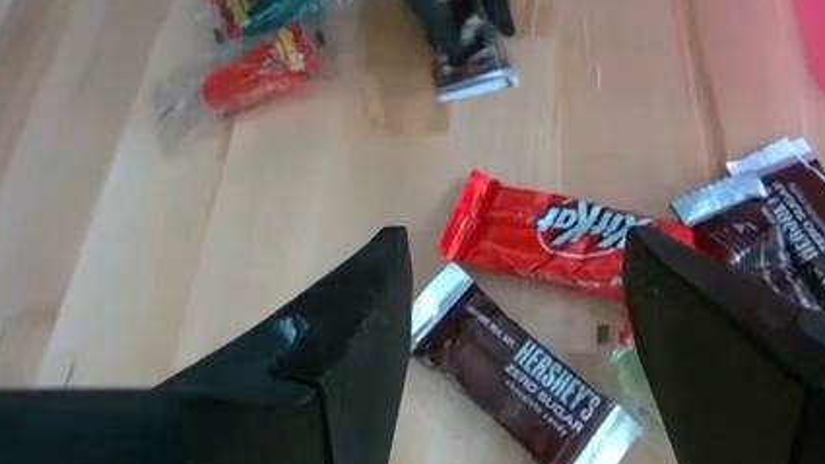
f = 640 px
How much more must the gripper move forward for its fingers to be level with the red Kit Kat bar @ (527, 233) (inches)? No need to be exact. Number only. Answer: 4
